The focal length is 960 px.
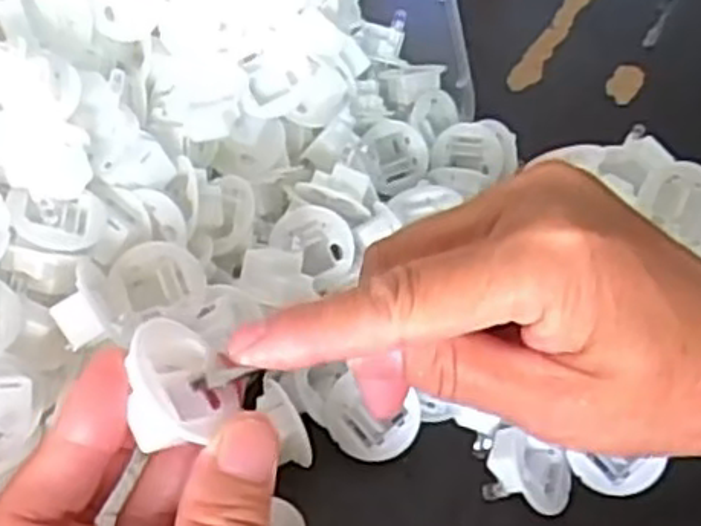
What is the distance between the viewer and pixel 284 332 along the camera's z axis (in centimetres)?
23.5

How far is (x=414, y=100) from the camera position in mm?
442

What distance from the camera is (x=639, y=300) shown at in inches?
9.02

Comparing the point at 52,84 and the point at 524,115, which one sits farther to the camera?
the point at 524,115

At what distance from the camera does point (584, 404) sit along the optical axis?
234 mm

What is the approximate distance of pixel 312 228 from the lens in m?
0.375

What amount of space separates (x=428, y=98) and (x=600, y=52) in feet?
0.441

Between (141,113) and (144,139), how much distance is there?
25 millimetres

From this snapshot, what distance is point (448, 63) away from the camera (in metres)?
0.452

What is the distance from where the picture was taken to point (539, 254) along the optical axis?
22.4 cm

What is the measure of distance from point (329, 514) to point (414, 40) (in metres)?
0.227

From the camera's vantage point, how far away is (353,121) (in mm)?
407

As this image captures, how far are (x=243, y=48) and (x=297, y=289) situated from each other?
10.4 centimetres

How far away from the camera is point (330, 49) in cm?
38.5

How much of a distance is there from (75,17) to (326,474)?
0.615ft

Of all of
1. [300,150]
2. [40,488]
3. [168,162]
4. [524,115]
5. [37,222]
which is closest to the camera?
[40,488]

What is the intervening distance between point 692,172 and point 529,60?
170 mm

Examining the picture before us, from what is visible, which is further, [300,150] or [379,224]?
[300,150]

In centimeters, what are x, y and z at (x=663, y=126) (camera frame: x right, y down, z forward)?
(15.8, -6.9, 48.1)

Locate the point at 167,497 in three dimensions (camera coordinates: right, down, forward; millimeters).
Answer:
(-46, 58, 238)

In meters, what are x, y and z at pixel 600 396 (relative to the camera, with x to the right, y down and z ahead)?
(0.061, 0.032, 0.232)

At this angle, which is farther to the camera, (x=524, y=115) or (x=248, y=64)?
(x=524, y=115)

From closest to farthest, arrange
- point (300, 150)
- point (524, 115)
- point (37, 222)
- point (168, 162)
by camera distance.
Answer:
point (37, 222), point (168, 162), point (300, 150), point (524, 115)
